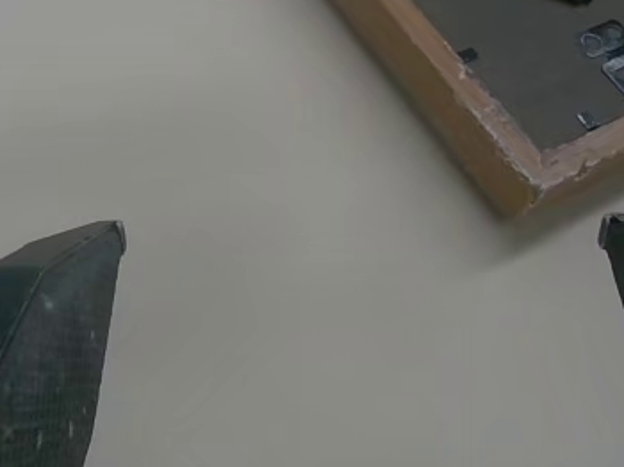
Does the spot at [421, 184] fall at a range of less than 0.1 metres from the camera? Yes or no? No.
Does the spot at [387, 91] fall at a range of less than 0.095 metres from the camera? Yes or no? No.
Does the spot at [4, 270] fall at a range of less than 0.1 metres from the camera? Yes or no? Yes.
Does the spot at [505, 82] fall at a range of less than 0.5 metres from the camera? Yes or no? Yes.
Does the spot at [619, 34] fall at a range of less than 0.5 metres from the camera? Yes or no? Yes.
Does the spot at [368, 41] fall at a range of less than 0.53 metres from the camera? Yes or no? Yes.
